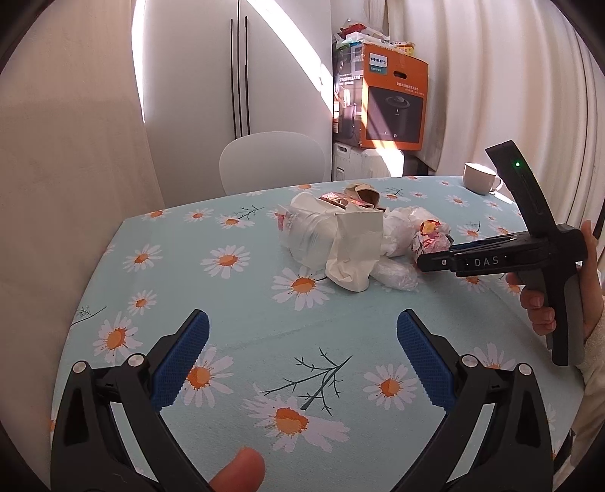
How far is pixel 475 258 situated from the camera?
144 millimetres

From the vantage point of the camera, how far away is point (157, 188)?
0.63 meters

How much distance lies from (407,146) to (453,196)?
2.517ft

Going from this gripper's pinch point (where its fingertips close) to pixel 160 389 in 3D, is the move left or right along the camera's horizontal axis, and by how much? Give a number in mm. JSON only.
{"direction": "left", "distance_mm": 48}

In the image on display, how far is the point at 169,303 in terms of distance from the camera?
20.7 centimetres

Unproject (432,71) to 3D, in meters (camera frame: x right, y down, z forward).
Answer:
(0.724, -0.972, 0.862)

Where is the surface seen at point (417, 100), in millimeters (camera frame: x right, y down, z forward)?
(600, -762, 927)

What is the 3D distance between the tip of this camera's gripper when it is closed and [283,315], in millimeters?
78

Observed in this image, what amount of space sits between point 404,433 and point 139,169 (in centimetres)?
71.3

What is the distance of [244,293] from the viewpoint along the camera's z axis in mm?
224

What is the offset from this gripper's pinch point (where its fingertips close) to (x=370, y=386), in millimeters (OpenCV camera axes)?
(50, 67, 11)

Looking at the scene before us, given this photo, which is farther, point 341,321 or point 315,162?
point 315,162

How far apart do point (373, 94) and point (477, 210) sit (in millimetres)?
771

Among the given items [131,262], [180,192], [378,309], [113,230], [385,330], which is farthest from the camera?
[180,192]

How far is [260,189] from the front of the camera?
829mm

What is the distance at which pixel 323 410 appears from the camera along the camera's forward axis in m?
0.13

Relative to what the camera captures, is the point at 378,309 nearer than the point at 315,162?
Yes

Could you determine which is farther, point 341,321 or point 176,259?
point 176,259

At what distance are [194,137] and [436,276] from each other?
1.13m

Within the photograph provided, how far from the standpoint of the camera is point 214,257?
273 millimetres

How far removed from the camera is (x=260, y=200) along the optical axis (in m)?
0.42

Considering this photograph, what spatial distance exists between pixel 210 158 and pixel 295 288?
41.04 inches

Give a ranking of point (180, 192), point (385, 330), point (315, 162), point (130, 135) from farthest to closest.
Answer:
point (180, 192) → point (315, 162) → point (130, 135) → point (385, 330)

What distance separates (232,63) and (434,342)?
121.7 cm

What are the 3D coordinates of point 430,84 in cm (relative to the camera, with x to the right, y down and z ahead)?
(72.3, -90.8, 92.4)

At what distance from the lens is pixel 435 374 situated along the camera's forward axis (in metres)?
0.07

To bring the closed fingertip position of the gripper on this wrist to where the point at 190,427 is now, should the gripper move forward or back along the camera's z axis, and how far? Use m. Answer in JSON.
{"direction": "back", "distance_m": 0.021}
